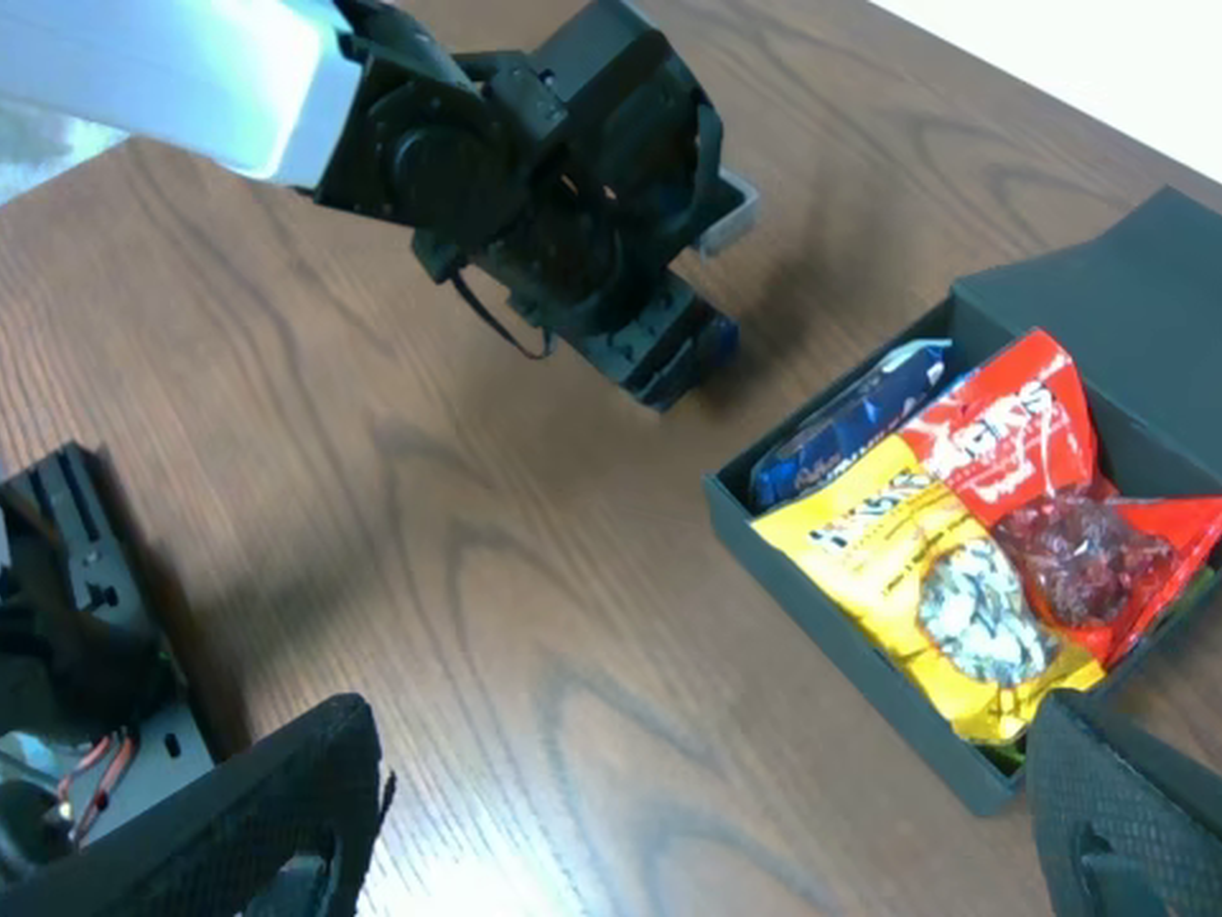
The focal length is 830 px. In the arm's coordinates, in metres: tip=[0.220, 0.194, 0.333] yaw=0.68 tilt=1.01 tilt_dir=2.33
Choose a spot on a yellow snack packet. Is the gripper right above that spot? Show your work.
Yellow snack packet: at (884, 538)
Spot straight below the gripper: below the picture
Offset right in the picture ~ 0.056 m
Offset up in the picture ~ 0.158 m
Picture right, in the arm's axes = (cos(yaw), sin(yaw)) = (cos(0.68), sin(0.68)) = (0.778, 0.629)
Picture up, in the arm's axes = (-sin(yaw), cos(yaw)) = (-0.629, 0.778)
Move = offset right * picture right + offset up * picture up = 0.056 * (0.778, 0.629) + 0.158 * (-0.629, 0.778) = (-0.056, 0.158) m
Target = tip + move = (0.220, 0.194) + (-0.056, 0.158) = (0.164, 0.352) m
Length of the move = sqrt((-0.056)**2 + 0.158**2) = 0.168 m
Lined up (within 0.02 m)? 0.168 >= 0.02, so no
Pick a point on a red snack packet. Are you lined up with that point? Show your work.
Red snack packet: at (1111, 551)
Spot straight below the gripper: below the picture
Offset right in the picture ~ 0.163 m
Offset up in the picture ~ 0.155 m
Picture right, in the arm's axes = (cos(yaw), sin(yaw)) = (cos(0.68), sin(0.68)) = (0.778, 0.629)
Picture up, in the arm's axes = (-sin(yaw), cos(yaw)) = (-0.629, 0.778)
Move = offset right * picture right + offset up * picture up = 0.163 * (0.778, 0.629) + 0.155 * (-0.629, 0.778) = (0.029, 0.223) m
Target = tip + move = (0.220, 0.194) + (0.029, 0.223) = (0.249, 0.417) m
Length of the move = sqrt(0.029**2 + 0.223**2) = 0.225 m
Lined up (within 0.02 m)? 0.225 >= 0.02, so no
